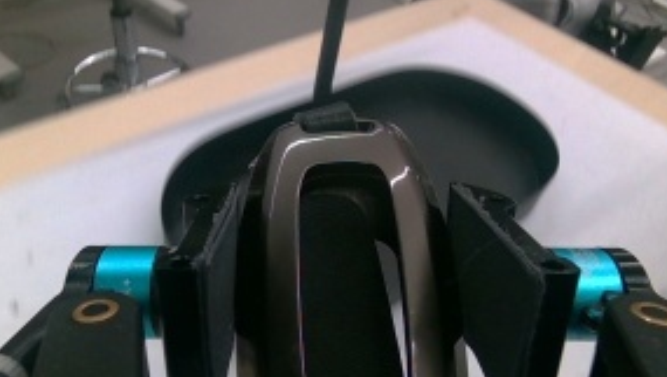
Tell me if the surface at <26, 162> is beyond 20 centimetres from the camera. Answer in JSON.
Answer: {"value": true}
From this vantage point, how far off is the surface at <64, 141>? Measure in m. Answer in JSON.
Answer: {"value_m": 0.358}
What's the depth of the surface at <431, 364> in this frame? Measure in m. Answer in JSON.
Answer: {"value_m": 0.093}
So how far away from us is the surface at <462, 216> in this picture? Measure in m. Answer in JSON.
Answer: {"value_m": 0.098}
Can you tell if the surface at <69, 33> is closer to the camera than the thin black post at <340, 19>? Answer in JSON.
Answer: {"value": false}
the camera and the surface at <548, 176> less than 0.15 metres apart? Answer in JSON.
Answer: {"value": false}
